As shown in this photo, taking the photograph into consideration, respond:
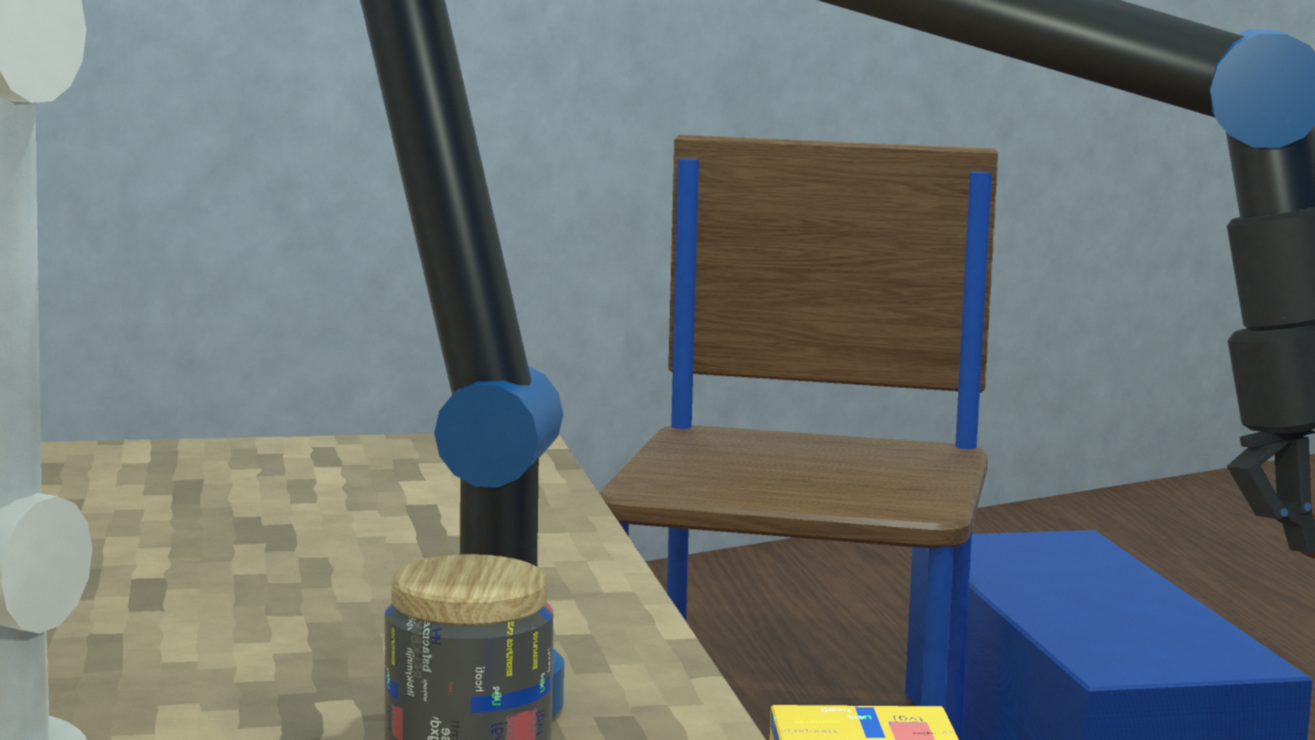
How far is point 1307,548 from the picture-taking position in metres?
1.203

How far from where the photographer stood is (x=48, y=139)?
10.332ft

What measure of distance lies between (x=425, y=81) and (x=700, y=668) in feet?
1.425

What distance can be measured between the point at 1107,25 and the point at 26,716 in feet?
2.281

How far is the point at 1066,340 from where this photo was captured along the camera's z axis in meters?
4.356

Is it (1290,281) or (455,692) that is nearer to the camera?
(455,692)

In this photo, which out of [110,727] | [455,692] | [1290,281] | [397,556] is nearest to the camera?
[455,692]

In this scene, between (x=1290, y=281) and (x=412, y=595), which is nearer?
(x=412, y=595)

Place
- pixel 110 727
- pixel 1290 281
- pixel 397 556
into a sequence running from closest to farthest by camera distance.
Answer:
pixel 1290 281 → pixel 110 727 → pixel 397 556

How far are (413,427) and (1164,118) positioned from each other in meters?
1.771

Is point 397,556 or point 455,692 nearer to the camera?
point 455,692

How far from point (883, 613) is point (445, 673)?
2574 mm

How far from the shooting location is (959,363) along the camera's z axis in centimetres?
279.0

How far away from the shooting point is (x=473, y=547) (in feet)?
4.233

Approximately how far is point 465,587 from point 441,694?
2.20 inches

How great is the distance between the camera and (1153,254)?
444.8 centimetres

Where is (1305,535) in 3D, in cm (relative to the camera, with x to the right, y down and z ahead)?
(36.3, 9.3, 120.3)

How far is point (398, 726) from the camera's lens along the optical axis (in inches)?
43.85

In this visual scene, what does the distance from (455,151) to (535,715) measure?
0.339 metres

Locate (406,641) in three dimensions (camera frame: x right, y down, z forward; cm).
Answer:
(-12.9, 13.9, 110.0)

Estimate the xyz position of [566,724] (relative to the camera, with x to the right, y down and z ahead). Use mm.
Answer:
(-55, 216, 1308)

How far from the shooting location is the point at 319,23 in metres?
3.349

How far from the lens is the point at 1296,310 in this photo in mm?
1180
